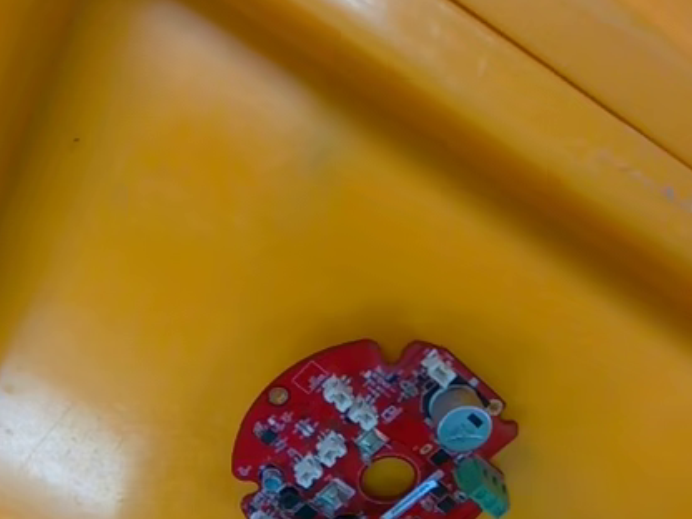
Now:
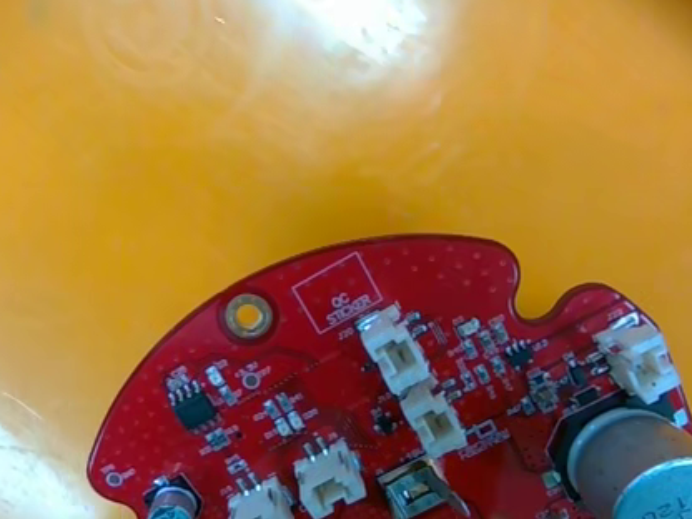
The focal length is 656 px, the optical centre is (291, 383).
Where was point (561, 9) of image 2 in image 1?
[388, 189]
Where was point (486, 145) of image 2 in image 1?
[358, 256]
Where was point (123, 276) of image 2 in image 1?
[172, 333]
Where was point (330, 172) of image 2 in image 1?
[278, 274]
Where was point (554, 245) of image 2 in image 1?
[400, 304]
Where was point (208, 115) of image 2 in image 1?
[212, 249]
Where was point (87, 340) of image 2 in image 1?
[154, 367]
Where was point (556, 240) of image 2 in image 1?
[400, 302]
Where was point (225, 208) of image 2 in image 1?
[224, 295]
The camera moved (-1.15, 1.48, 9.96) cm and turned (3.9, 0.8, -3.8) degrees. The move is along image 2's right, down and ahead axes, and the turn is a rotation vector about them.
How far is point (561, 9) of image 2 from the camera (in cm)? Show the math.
Same point in image 1: (388, 189)
Lens distortion: small
Without the rotation = (388, 189) rotated by (-3.9, -0.8, 3.8) degrees = (388, 243)
Disparity in y = 243 - 9 = 234 px
Pixels from centre = 243 - 383 = -140 px
Depth = (focal length * move down - pixels from centre * move ahead) / disparity = (656 * 1.48 - (-140) * 9.96) / 234 = (970.88 - (-1394.4)) / 234 = 2365.28 / 234 = 10.1 cm
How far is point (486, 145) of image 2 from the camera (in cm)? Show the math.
Same point in image 1: (358, 256)
Lens distortion: small
Without the rotation = (358, 256) rotated by (-3.9, -0.8, 3.8) degrees = (355, 306)
Disparity in y = 306 - 145 = 161 px
Pixels from centre = 306 - 383 = -77 px
Depth = (focal length * move down - pixels from centre * move ahead) / disparity = (656 * 1.48 - (-77) * 9.96) / 161 = (970.88 - (-766.92)) / 161 = 1737.8 / 161 = 10.8 cm
